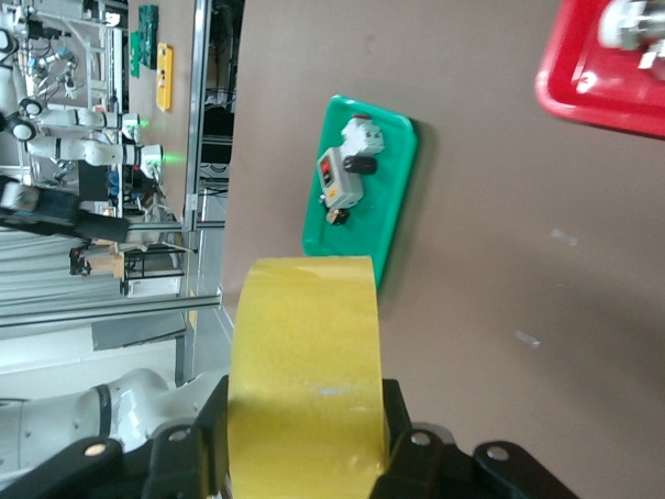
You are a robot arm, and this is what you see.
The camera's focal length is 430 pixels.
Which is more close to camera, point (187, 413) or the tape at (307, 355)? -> the tape at (307, 355)
